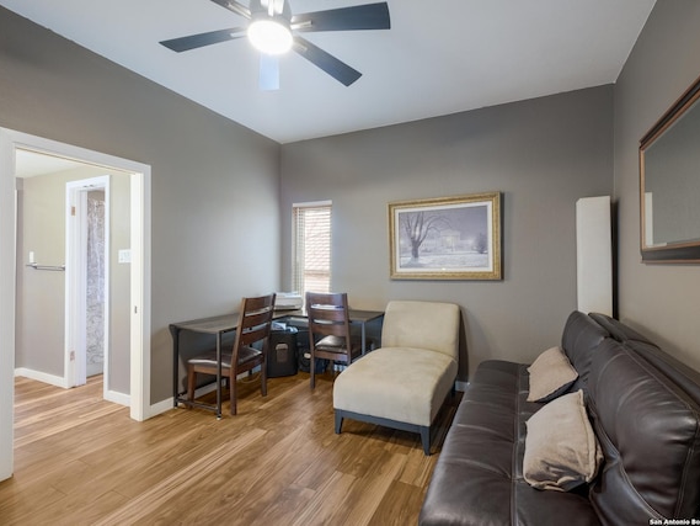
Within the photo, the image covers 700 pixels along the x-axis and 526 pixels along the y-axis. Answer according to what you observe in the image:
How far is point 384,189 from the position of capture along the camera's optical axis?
352cm

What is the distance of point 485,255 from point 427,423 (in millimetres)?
1646

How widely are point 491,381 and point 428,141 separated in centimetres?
233

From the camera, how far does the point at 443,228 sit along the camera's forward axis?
3.19 m

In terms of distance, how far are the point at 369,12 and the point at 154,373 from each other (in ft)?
9.75

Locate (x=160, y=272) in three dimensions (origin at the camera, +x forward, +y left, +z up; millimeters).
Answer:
(2824, 1603, -82)

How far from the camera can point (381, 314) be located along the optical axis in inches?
133

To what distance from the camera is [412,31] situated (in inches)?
81.2

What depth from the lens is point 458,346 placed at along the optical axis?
3042mm

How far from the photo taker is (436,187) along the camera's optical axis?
3252 mm

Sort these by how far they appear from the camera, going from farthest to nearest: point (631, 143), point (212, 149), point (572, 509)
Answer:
1. point (212, 149)
2. point (631, 143)
3. point (572, 509)

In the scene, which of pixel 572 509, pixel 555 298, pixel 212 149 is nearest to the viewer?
pixel 572 509

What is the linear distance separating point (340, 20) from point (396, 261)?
2237 mm

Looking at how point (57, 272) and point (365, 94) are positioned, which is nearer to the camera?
point (365, 94)

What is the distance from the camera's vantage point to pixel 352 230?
370cm

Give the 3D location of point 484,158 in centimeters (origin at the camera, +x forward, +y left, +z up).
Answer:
(304, -128, 100)

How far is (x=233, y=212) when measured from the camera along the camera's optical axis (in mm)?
3522

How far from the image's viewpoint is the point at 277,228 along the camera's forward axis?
4.13 m

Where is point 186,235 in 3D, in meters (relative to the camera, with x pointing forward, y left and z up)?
(3.05, 1.50, 0.25)

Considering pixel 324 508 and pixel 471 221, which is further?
pixel 471 221

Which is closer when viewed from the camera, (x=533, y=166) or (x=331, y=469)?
(x=331, y=469)

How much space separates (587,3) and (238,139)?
3.11m

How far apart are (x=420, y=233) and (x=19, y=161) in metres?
4.04
